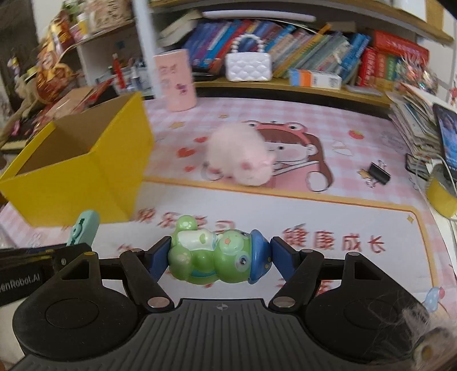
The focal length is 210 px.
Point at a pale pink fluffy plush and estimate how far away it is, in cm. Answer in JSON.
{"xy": [239, 153], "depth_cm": 26.8}
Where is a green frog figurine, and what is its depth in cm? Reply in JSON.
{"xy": [212, 254], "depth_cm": 12.8}
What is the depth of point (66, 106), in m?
0.62
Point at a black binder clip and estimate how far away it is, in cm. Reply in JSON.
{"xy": [378, 173], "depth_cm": 27.8}
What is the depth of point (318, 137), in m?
0.39
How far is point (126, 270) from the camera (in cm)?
7.3
